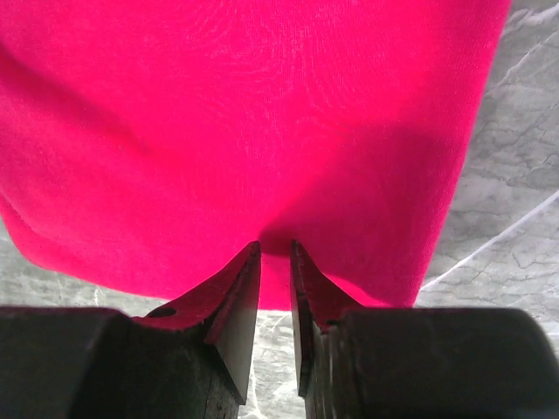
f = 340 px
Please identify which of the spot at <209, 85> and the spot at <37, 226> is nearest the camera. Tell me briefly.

Going with the spot at <209, 85>.

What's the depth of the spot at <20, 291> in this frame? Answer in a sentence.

It's roughly 10.4 in from the lens.

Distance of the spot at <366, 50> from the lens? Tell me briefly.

Estimated at 4.2 in.

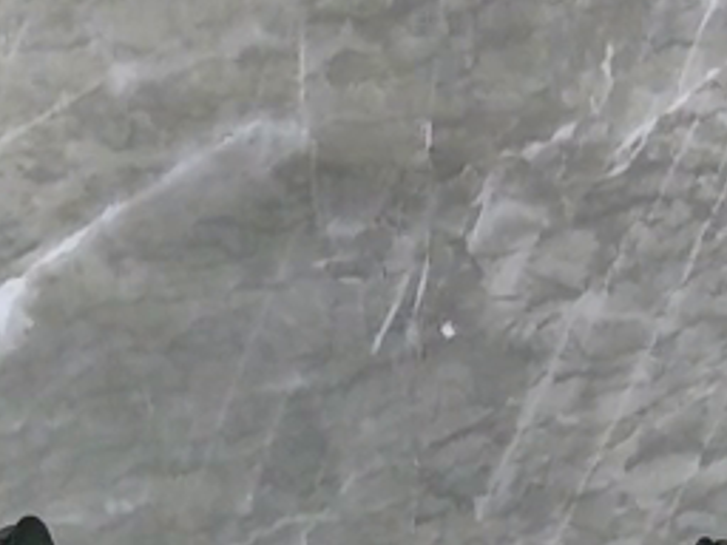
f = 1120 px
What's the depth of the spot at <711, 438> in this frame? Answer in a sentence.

It's roughly 14.0 in from the lens.

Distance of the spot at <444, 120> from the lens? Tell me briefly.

Estimated at 12.4 in.

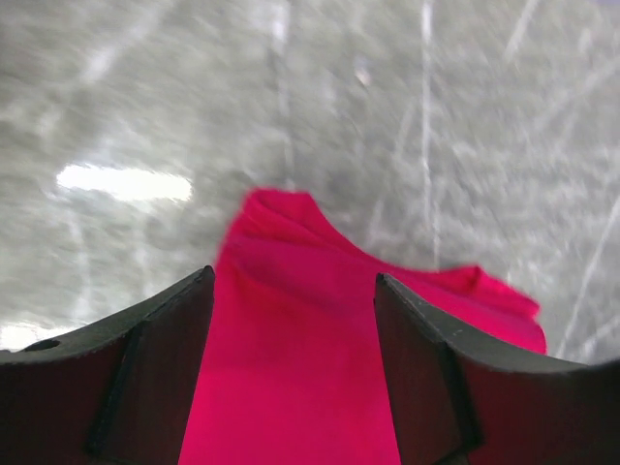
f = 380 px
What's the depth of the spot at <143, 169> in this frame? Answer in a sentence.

It's roughly 8.7 in from the lens.

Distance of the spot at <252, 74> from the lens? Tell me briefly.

Estimated at 9.1 in.

